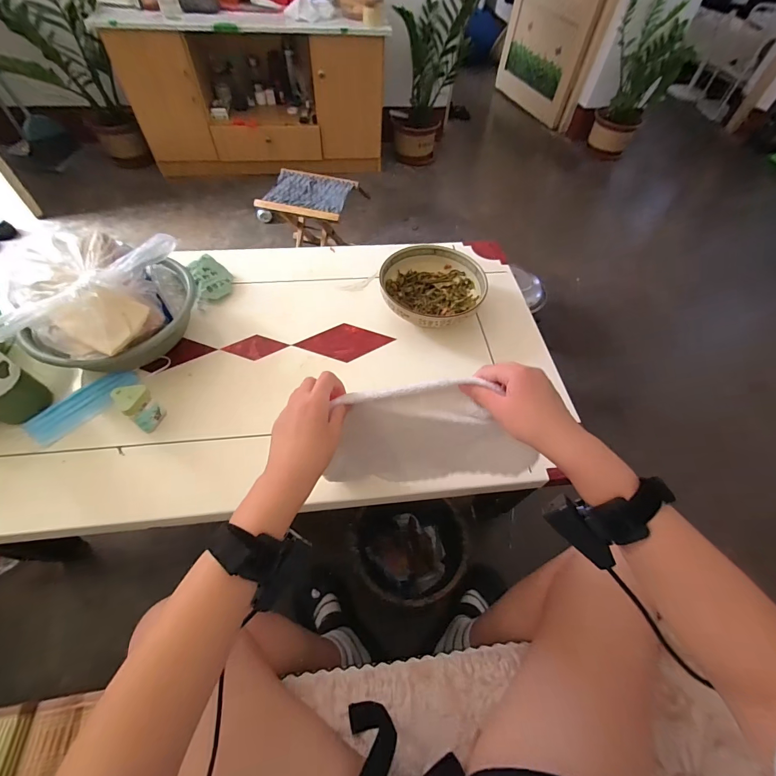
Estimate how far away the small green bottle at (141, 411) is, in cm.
60.1
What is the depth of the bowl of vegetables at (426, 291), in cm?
78.5
